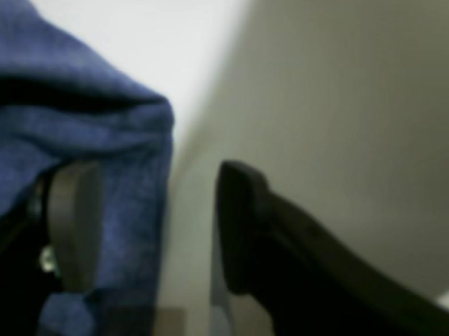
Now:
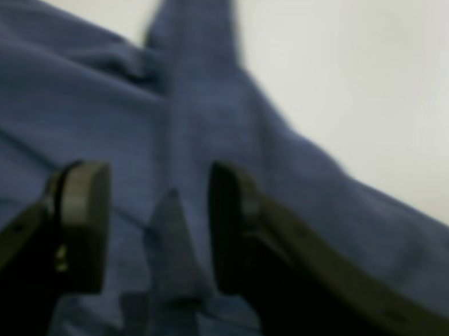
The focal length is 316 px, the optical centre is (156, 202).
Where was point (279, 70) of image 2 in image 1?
out of view
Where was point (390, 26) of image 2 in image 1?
out of view
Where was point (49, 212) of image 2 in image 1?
on the gripper
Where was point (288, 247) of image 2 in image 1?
on the gripper
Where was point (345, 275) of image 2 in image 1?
on the gripper
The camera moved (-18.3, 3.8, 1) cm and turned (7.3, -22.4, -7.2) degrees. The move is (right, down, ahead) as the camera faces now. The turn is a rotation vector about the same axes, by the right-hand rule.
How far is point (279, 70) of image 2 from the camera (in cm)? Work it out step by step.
Match in image 1: out of view, so can't triangulate
Estimated depth ≈ 15.0 cm
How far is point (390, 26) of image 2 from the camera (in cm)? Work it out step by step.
Match in image 1: out of view, so can't triangulate
Estimated depth ≈ 13.6 cm
